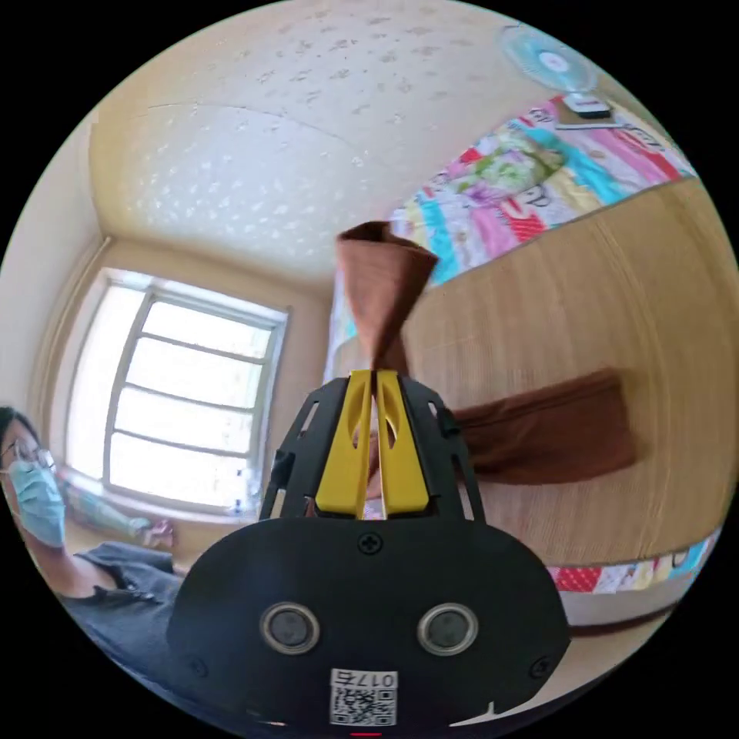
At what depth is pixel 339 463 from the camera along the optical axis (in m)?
0.07

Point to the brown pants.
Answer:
(382, 289)

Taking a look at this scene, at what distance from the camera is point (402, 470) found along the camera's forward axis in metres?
0.07

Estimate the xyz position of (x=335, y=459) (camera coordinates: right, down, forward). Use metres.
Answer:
(-0.013, 0.028, 0.072)

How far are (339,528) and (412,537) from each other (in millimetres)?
19

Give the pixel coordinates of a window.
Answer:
[192, 399]

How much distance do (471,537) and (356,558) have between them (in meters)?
0.03

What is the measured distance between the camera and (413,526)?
4.8 centimetres

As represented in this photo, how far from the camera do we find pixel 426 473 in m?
0.07

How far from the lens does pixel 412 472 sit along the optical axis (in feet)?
0.22

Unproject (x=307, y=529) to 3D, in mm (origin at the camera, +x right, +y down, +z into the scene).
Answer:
(-17, 39, 47)

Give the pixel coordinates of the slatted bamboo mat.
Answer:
(615, 308)

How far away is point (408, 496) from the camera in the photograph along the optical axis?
0.06 metres

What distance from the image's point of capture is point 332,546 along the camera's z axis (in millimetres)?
44

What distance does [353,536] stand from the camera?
0.05 meters
